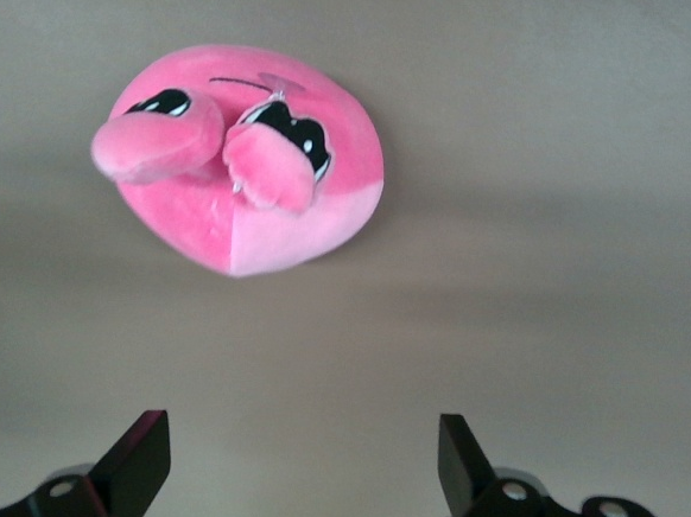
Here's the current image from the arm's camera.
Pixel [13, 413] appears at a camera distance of 0.475 meters.
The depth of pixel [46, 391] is 0.467 meters.
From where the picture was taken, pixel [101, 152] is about 0.191 meters away.
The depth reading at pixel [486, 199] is 0.400 meters.
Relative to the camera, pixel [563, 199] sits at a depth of 0.400 meters.
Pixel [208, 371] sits 0.458 meters from the camera.
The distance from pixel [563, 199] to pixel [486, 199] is 0.068 meters.
